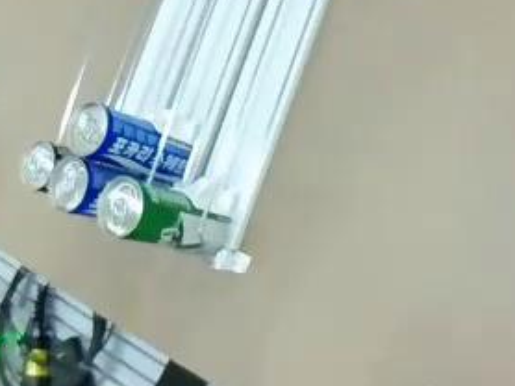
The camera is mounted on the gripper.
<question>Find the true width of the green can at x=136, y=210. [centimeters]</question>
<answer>around 4.6 centimeters</answer>
